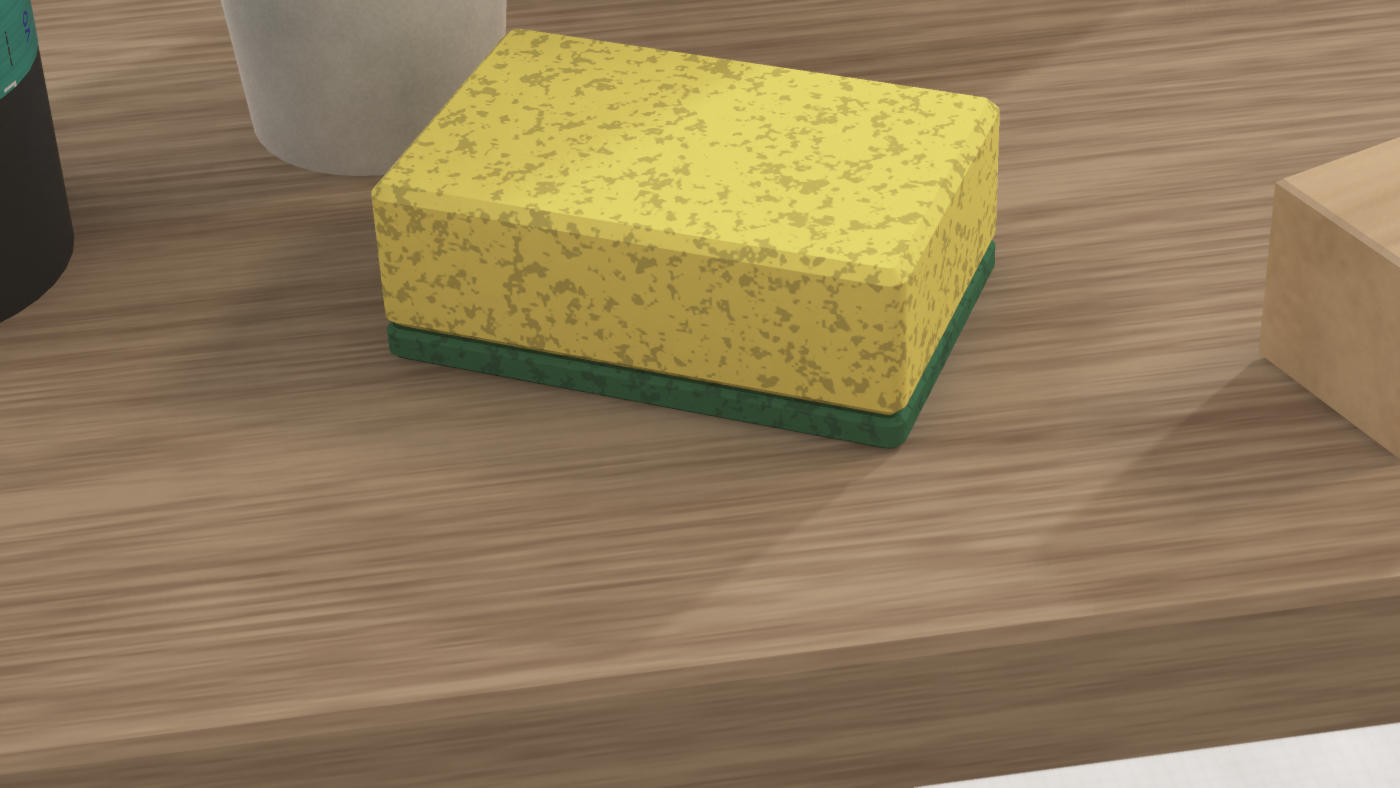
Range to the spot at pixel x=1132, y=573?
432 millimetres
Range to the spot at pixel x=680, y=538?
442 millimetres
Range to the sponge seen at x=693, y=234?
450 millimetres
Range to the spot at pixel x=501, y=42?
504 millimetres
